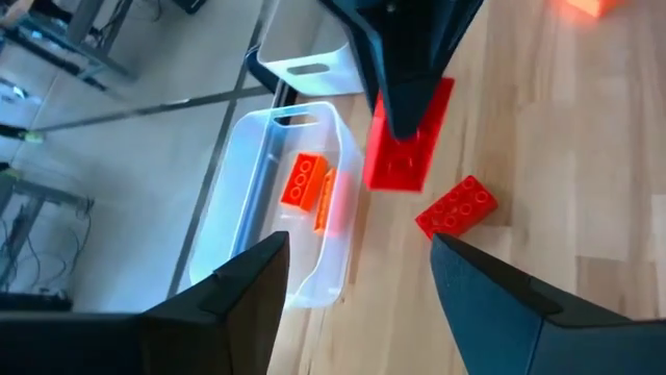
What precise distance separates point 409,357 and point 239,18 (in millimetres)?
2591

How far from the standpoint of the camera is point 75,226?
238.4cm

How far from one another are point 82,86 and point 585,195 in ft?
14.143

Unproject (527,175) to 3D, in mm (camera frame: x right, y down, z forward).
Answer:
(164, -13, 287)

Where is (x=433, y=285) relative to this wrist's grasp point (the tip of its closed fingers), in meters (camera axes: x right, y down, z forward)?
(0.076, 0.064, 0.184)

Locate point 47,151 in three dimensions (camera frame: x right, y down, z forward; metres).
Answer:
(-2.733, -0.370, 3.163)

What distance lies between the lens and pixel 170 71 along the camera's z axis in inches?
102.44

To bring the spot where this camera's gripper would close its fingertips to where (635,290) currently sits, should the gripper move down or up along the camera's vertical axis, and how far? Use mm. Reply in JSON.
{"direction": "down", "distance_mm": 48}

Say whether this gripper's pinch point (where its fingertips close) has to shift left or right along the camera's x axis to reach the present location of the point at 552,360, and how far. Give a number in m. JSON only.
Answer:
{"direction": "right", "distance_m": 0.028}

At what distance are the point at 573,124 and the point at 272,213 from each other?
32.1 cm

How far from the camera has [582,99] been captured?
28.5 cm

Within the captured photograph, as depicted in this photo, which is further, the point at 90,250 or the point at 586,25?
the point at 90,250

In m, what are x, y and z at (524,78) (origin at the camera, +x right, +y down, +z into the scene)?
(0.180, -0.106, 0.317)

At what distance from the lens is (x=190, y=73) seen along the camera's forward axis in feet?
7.917

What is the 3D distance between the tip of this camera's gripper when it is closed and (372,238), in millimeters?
233

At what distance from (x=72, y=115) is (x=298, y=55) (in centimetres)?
387.5

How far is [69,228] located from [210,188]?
1.417 meters

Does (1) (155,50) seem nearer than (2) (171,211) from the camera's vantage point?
No

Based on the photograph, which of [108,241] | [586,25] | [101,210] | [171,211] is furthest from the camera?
[101,210]

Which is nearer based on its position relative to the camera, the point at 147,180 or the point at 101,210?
the point at 147,180

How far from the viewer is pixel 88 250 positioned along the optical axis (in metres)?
2.243

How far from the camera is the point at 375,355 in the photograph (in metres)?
0.297

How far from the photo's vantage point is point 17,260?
7.915 ft

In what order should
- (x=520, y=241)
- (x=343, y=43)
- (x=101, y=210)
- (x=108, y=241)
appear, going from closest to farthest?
(x=520, y=241) → (x=343, y=43) → (x=108, y=241) → (x=101, y=210)

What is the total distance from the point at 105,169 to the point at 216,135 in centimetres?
121.6

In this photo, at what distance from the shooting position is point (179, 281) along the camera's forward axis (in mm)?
1686

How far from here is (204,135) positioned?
2.035 metres
